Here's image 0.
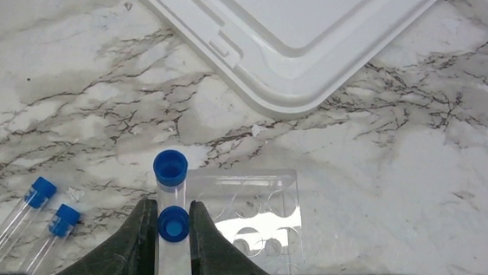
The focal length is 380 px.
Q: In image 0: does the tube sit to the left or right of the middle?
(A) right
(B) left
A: (B)
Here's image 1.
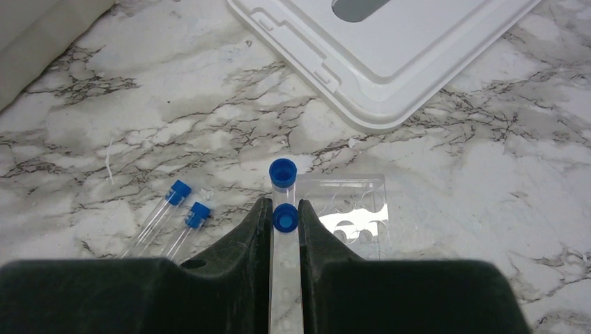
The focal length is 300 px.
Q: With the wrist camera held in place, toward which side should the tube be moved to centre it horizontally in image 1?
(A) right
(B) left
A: (A)
